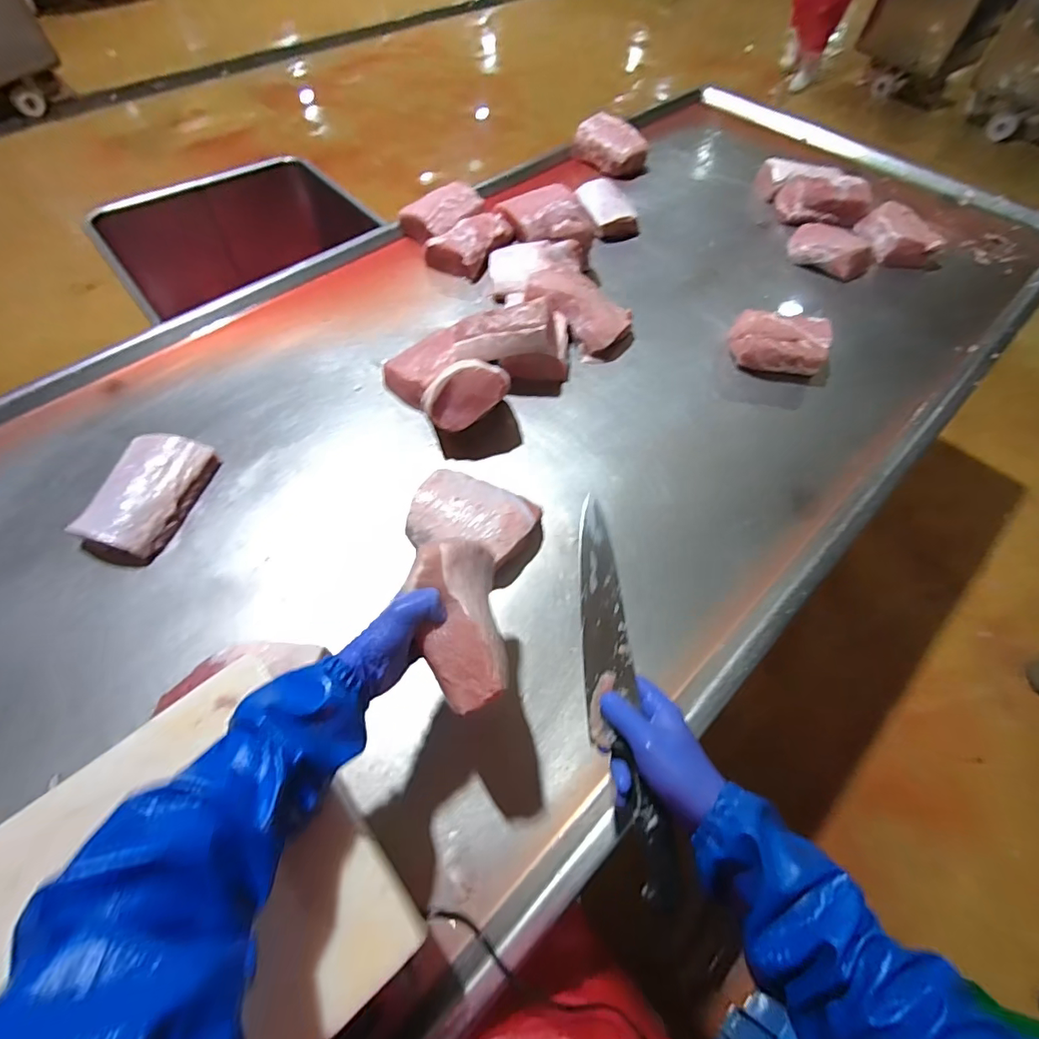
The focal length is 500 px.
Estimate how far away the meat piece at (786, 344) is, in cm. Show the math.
Edge pixels: (727, 337), (830, 350)
Actual span: about 19.0 cm
Apparent span = sqrt((830 - 727)^2 + (350 - 337)^2) = 104 px
Depth = focal length * actual span / apparent span = 500 * 19.0 / 104 = 91.3 cm
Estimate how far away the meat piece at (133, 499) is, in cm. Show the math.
Edge pixels: (190, 438), (100, 558)
Actual span: about 21.9 cm
Apparent span = sqrt((190 - 100)^2 + (558 - 438)^2) = 150 px
Depth = focal length * actual span / apparent span = 500 * 21.9 / 150 = 73.0 cm
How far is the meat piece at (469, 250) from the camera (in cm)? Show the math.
Edge pixels: (495, 213), (441, 272)
Actual span: about 17.4 cm
Apparent span = sqrt((495 - 441)^2 + (272 - 213)^2) = 80 px
Depth = focal length * actual span / apparent span = 500 * 17.4 / 80 = 108.8 cm
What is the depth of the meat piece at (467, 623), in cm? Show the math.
Edge pixels: (442, 542), (467, 714)
Actual span: about 17.0 cm
Apparent span = sqrt((467 - 442)^2 + (714 - 542)^2) = 174 px
Depth = focal length * actual span / apparent span = 500 * 17.0 / 174 = 48.9 cm
